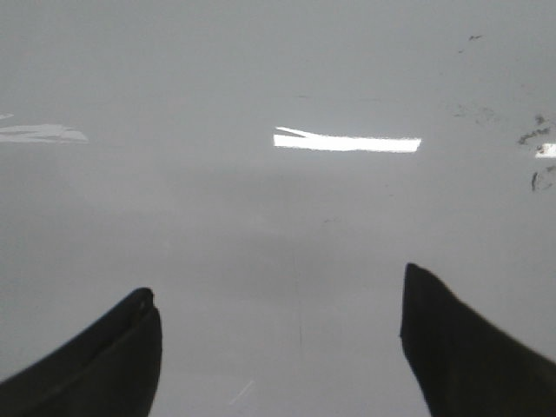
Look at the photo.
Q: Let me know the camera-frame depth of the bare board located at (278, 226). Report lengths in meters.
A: Close to 0.347m.
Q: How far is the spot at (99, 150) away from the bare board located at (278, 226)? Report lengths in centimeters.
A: Looks like 16.1cm.
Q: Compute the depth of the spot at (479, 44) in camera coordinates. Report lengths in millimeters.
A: Depth: 331mm.
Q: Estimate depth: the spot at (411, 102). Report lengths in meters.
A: Looks like 0.335m.
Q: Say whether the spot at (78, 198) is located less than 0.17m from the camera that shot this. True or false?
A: False.
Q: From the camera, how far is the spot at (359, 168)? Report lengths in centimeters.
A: 34.0cm or so.
